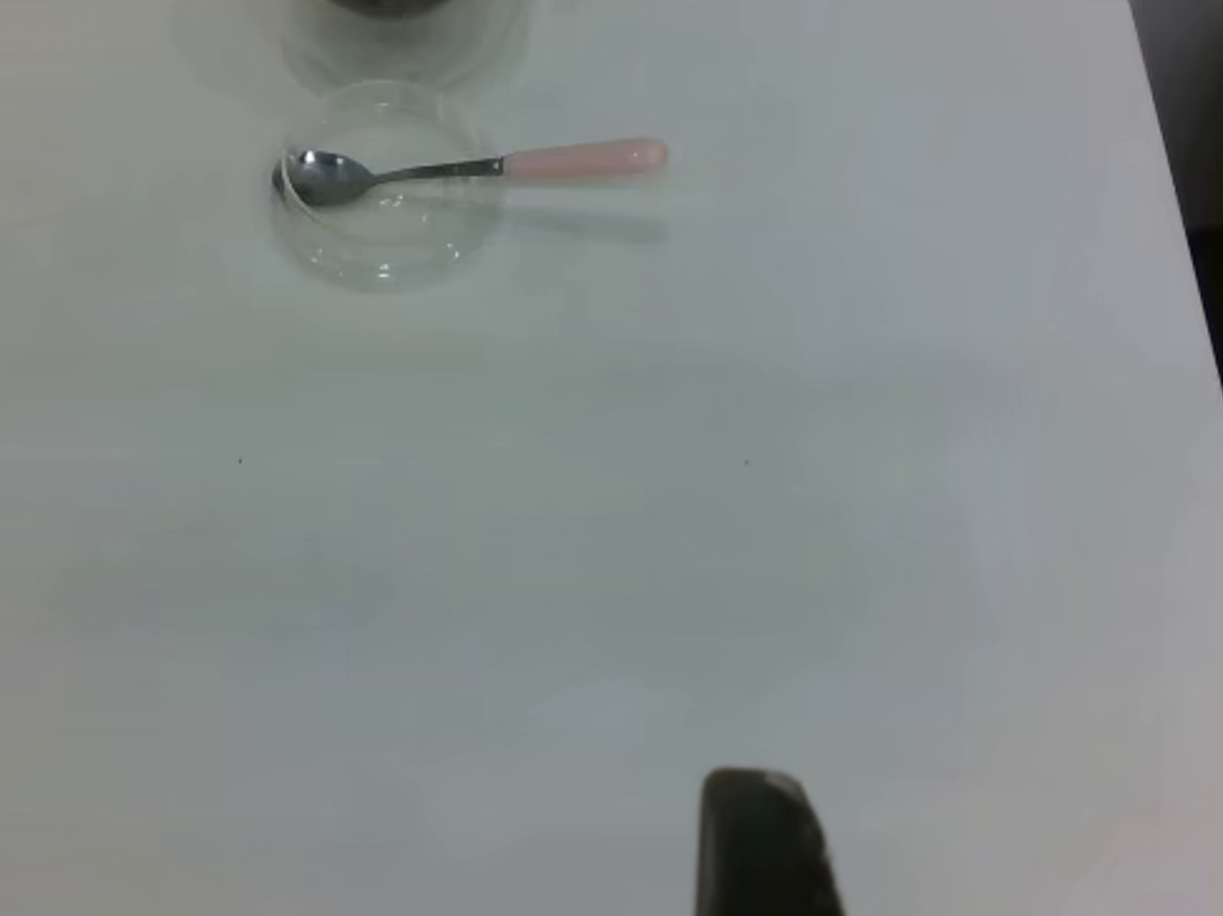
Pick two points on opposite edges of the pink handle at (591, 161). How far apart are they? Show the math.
Actual size ≈ 6.4 cm
Edges: (504, 173), (669, 152)
Size in the image = √((669 - 504)² + (173 - 152)²) = 166 px
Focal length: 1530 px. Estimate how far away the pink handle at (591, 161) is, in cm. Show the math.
Depth = focal length · actual size / size in the image = 1530 · 6.4 / 166 = 59.0 cm
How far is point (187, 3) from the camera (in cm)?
64.5
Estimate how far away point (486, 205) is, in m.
0.589
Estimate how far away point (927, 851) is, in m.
0.465
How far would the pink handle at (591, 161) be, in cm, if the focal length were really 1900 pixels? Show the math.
Depth = focal length · actual size / size in the image = 1900 · 6.4 / 166 = 73.3 cm
